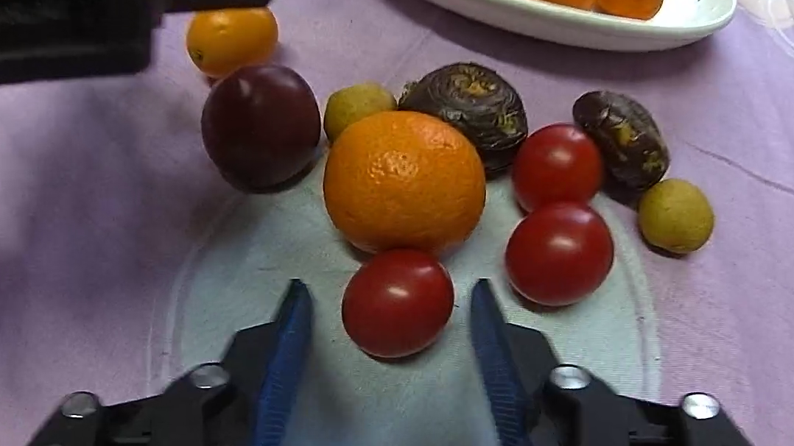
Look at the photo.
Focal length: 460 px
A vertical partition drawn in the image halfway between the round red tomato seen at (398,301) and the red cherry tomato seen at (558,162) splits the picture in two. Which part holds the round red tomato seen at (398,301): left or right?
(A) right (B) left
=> B
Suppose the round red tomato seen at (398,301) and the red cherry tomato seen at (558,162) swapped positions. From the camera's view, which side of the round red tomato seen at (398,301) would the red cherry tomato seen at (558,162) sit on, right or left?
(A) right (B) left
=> B
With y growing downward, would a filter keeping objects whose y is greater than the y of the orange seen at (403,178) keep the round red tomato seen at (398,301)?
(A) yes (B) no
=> A
